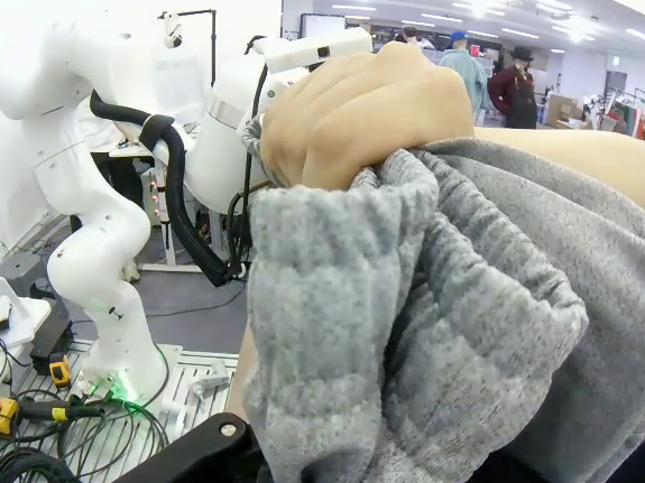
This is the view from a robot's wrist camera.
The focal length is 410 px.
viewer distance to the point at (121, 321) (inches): 27.1
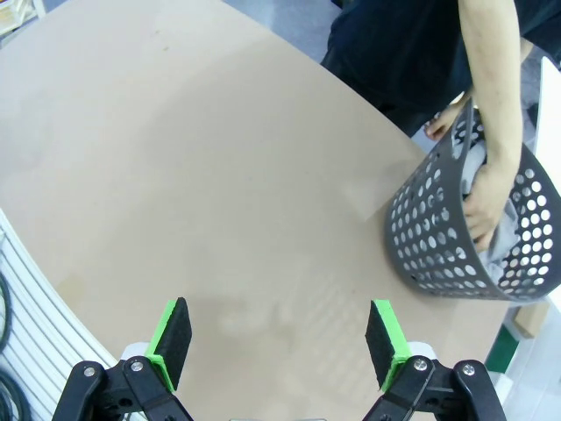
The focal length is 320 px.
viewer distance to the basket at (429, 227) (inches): 13.4
